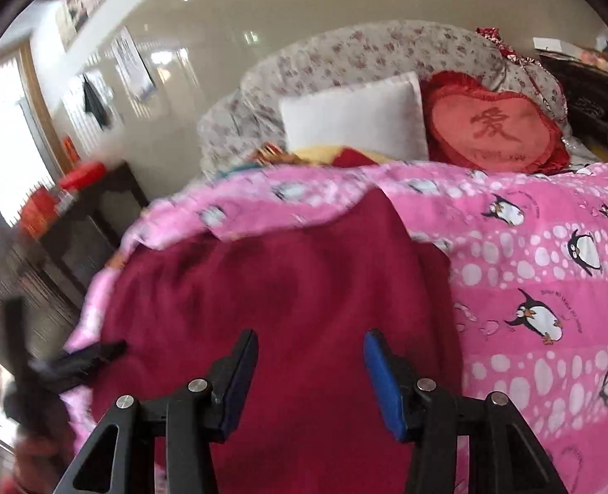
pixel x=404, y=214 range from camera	26.3 cm
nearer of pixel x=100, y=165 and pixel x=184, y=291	pixel x=184, y=291
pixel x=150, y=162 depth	140.3 cm
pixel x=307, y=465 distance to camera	9.9 cm
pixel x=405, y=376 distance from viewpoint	7.6 cm
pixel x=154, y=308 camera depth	22.3 cm
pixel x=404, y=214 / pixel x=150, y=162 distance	167.4 cm
